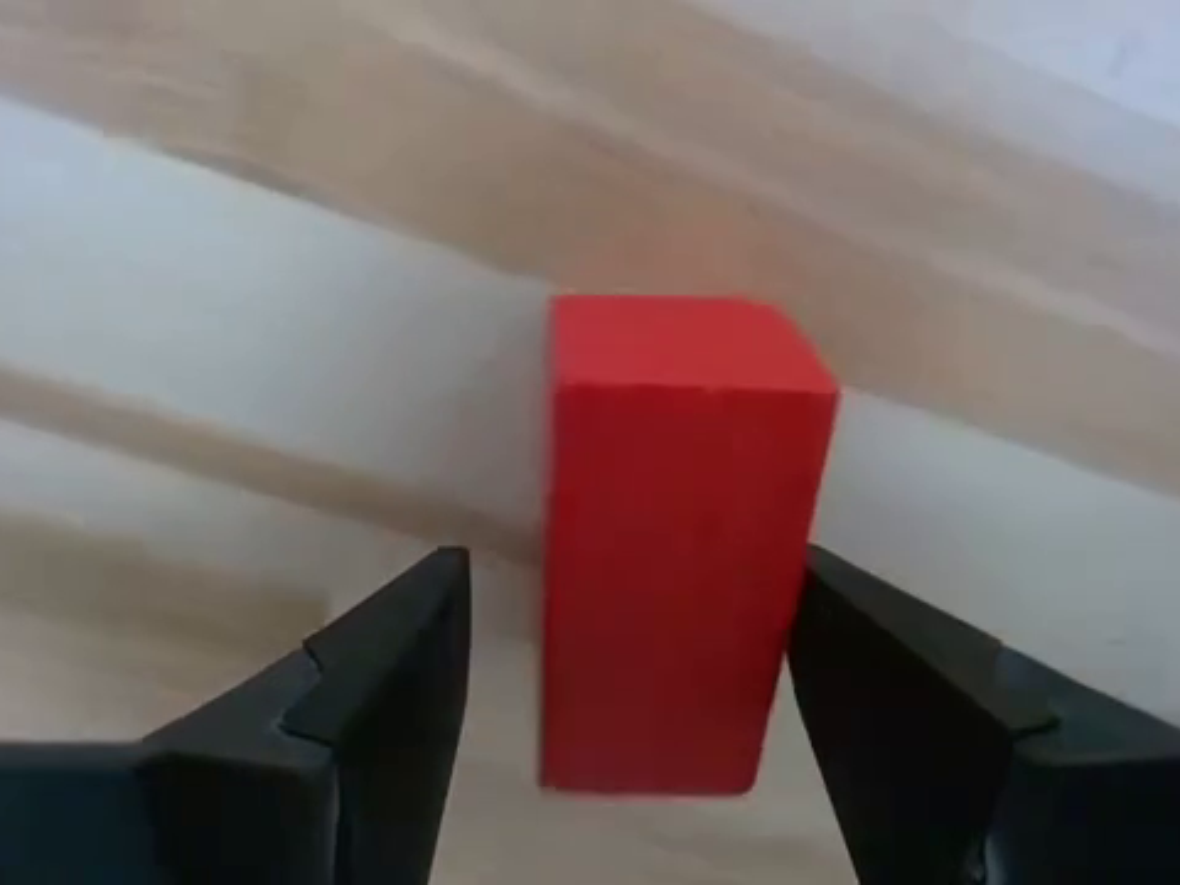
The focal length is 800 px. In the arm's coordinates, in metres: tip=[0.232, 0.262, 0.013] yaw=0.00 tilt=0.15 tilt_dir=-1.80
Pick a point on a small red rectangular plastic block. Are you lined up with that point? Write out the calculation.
Small red rectangular plastic block: at (692, 379)
Spot straight below the gripper: (623, 583)
Offset right in the image ~ 0.005 m
Offset up in the image ~ 0.036 m
Image right, in the arm's axes = (cos(yaw), sin(yaw)) = (cos(0.00), sin(0.00)) = (1.000, 0.000)
Image up, in the arm's axes = (-sin(yaw), cos(yaw)) = (0.000, 1.000)
Move = offset right * image right + offset up * image up = 0.005 * (1.000, 0.000) + 0.036 * (0.000, 1.000) = (0.005, 0.036) m
Target = tip + move = (0.232, 0.262) + (0.005, 0.036) = (0.237, 0.298) m
Distance to move = sqrt(0.005**2 + 0.036**2) = 0.036 m
Lined up (within 0.02 m)? 0.036 >= 0.02, so no
